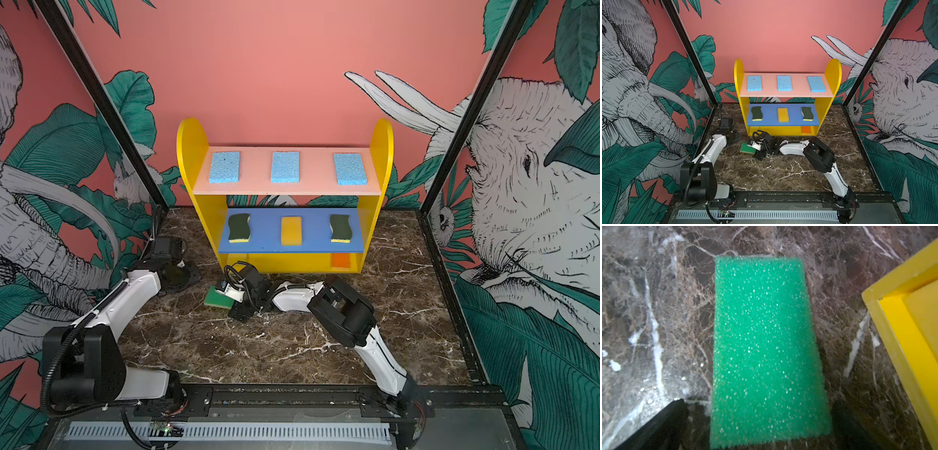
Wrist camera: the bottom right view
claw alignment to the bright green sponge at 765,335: Right: 0.8 cm, up: 2.7 cm
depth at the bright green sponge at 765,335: 11.6 cm
